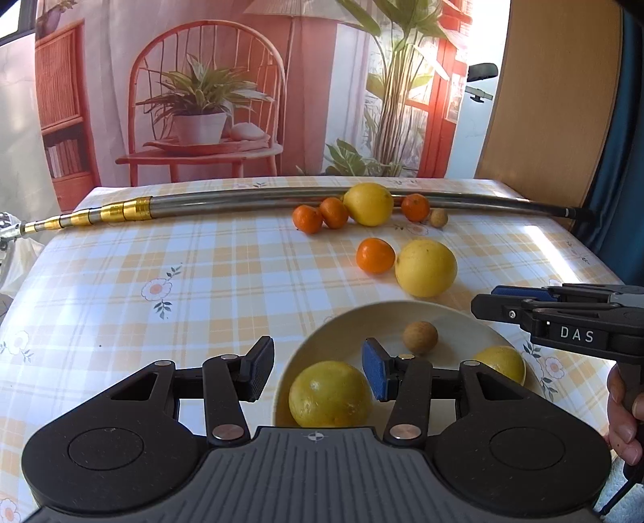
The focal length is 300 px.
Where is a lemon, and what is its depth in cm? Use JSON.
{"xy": [367, 202], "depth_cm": 34.8}
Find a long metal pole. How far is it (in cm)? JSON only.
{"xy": [146, 207], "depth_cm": 34.1}
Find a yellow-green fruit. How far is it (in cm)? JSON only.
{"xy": [426, 266], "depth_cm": 25.2}
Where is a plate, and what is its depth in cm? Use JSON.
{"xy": [338, 340], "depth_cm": 21.3}
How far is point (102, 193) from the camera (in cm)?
42.8
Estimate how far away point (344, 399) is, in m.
0.15
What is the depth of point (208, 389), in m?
0.08
